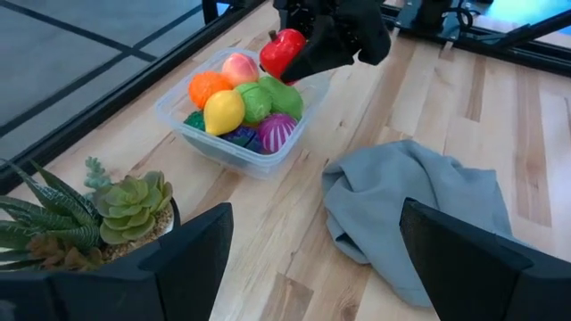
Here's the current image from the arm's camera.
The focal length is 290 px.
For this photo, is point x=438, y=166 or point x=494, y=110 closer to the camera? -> point x=438, y=166
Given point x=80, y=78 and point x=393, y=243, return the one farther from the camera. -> point x=80, y=78
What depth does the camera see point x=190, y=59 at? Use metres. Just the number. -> 0.512
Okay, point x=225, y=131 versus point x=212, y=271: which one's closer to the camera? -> point x=212, y=271
